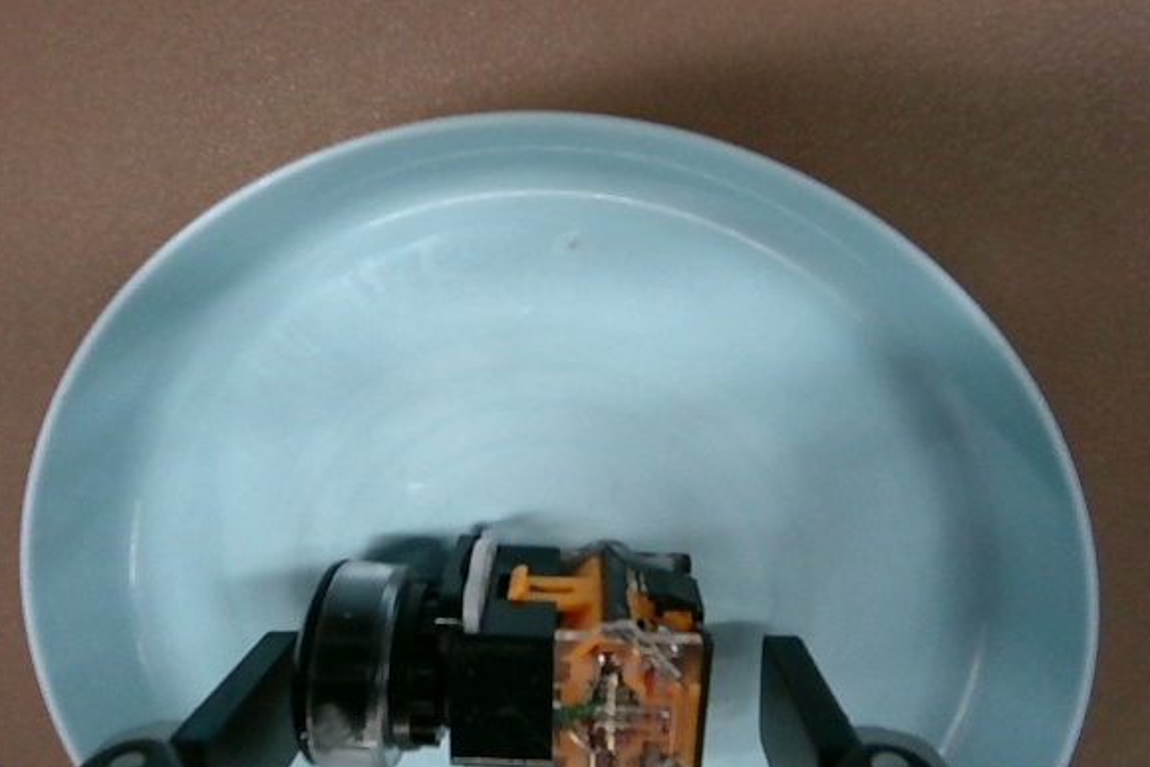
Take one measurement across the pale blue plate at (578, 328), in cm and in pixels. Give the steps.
Real size ≈ 17.1 cm
Edges: (28, 483), (1075, 483)
Size in the image = 1075 − 28 = 1047 px
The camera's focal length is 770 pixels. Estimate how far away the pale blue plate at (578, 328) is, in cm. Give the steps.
Distance = focal length × real size ÷ size in the image = 770 × 17.1 ÷ 1047 = 12.6 cm
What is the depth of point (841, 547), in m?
0.142
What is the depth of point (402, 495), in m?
0.146
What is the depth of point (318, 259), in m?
0.132
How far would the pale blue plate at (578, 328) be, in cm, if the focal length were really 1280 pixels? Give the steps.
Distance = focal length × real size ÷ size in the image = 1280 × 17.1 ÷ 1047 = 20.9 cm
